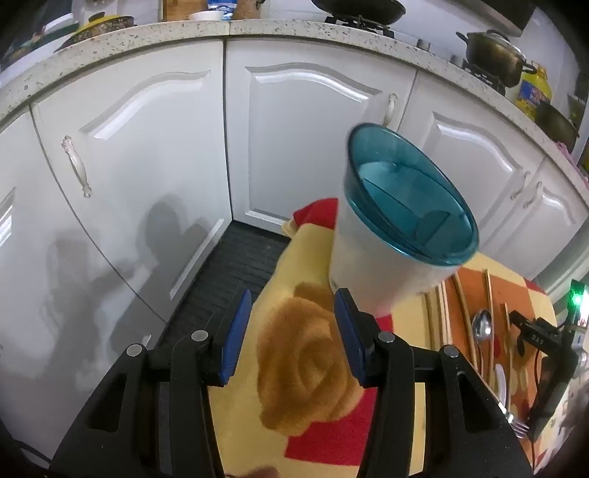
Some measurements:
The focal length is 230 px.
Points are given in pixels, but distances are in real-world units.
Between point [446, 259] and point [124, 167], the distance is 44.4 centimetres.
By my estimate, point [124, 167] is 29.7 centimetres from the camera.
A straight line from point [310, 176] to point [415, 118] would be 33.2 centimetres long.
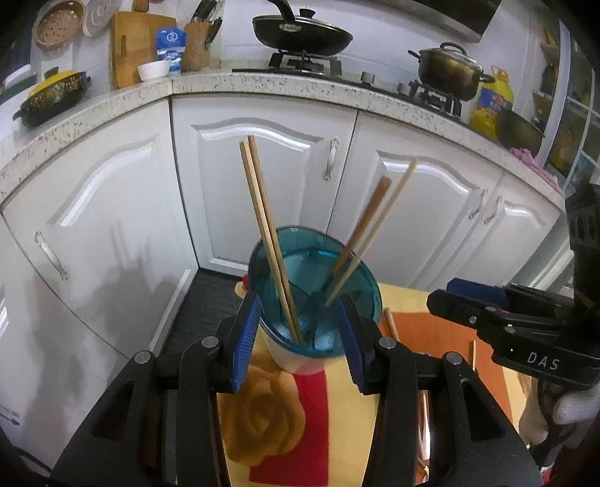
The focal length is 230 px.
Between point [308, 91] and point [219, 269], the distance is 70.0 centimetres.
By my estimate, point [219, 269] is 85.9 centimetres from the camera.
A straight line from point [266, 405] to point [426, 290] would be 79.2 centimetres long.
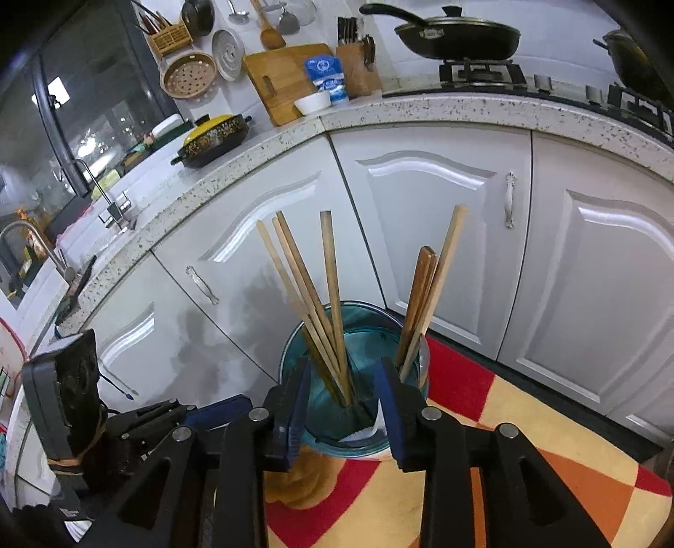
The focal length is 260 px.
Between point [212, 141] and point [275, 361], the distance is 67.9 centimetres.
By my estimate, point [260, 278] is 56.7 centimetres from the camera.
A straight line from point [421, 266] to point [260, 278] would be 47.9 centimetres long.
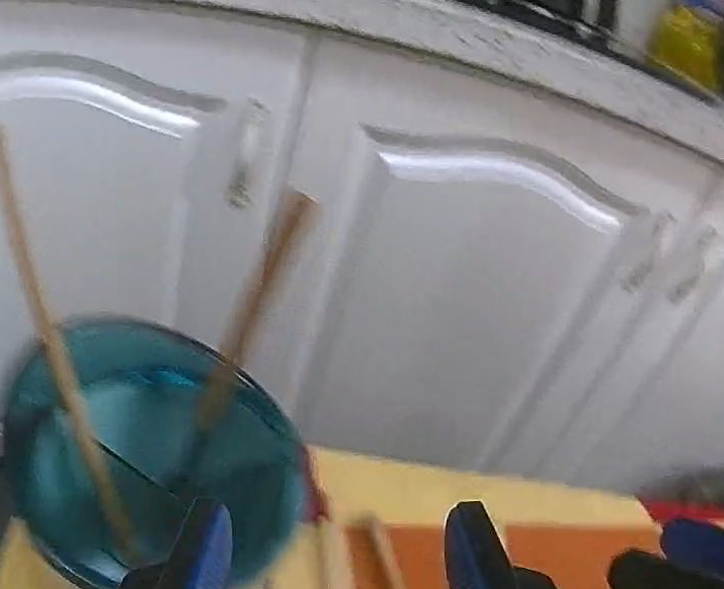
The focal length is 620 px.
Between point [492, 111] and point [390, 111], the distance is 9.5 centimetres.
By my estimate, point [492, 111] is 55.5 centimetres from the camera.
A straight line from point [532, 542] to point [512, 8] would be 54.2 centimetres long.
